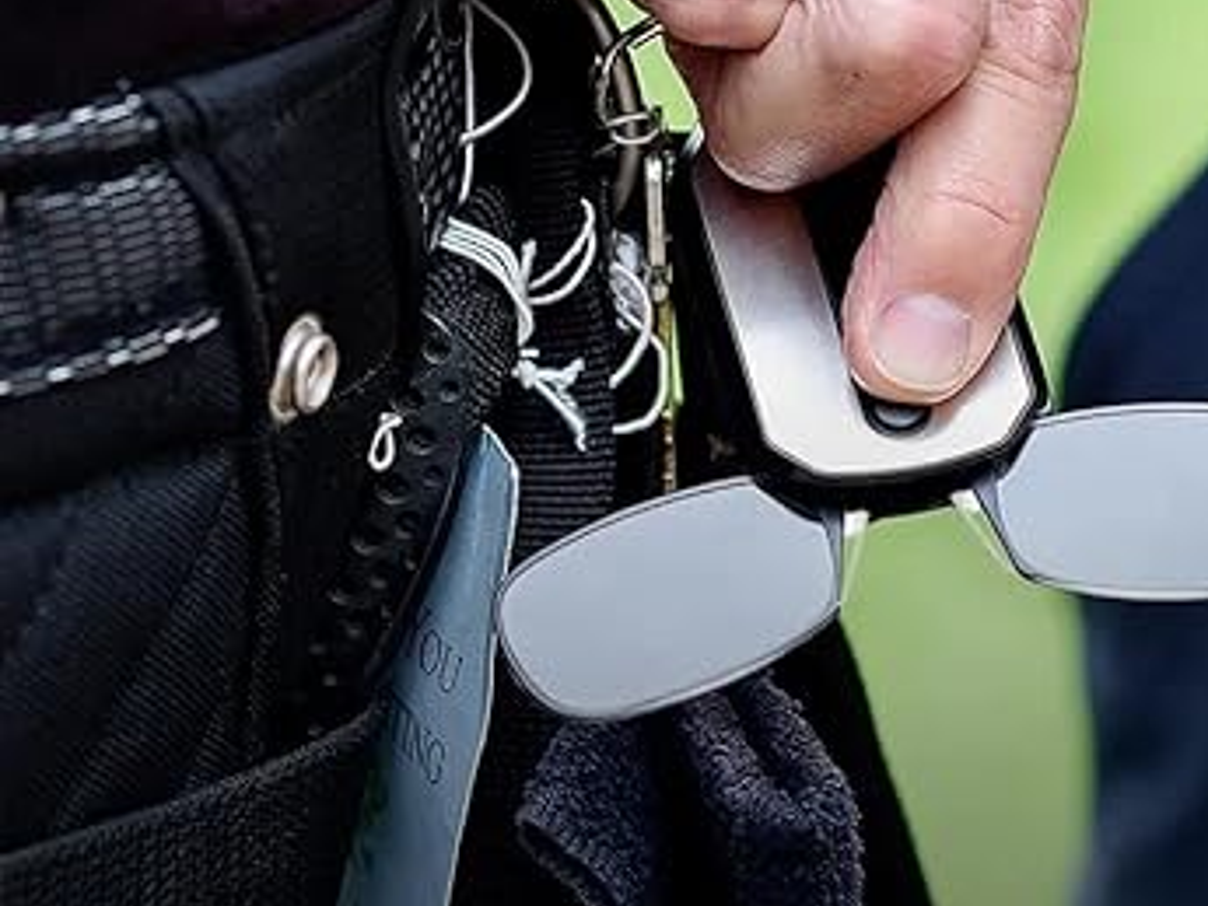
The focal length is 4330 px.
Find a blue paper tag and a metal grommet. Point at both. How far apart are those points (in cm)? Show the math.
Blue paper tag: at (404, 858), depth ~ 49.9 cm
Metal grommet: at (302, 372), depth ~ 45.0 cm
Gap across the image ~ 5.7 cm
Depth gap = 49.9 - 45.0 = 4.9 cm
Total distance = sqrt(gap across the image**2 + depth gap**2) = sqrt(5.7**2 + 4.9**2) = 7.5 cm
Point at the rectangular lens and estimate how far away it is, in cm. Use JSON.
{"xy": [1171, 501], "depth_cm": 49.7}
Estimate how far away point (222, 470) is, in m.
0.45
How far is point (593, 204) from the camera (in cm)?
52.0
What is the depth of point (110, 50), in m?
0.42
